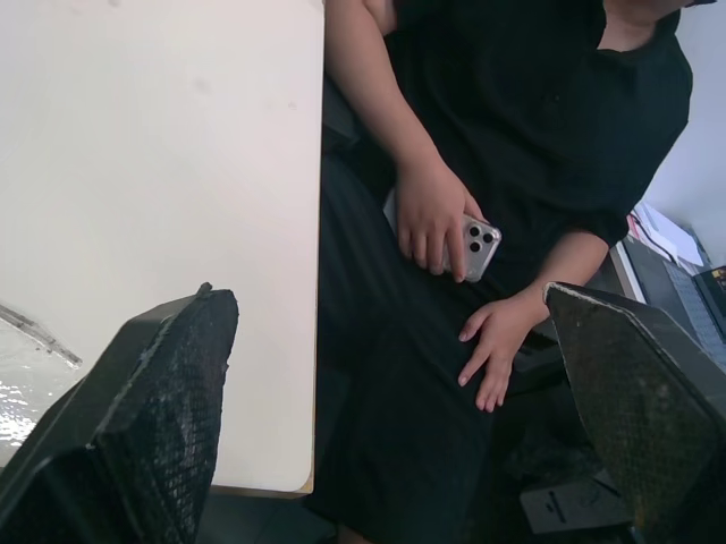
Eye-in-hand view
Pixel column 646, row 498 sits seven centimetres from the camera.
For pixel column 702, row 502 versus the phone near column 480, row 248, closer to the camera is pixel column 702, row 502.
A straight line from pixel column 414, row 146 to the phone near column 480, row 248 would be fifteen centimetres long.
